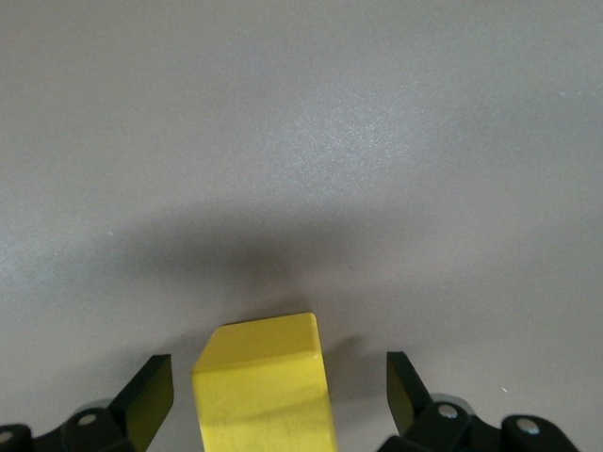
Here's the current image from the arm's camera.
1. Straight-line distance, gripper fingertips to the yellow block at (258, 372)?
Around 2.6cm, I'd say.
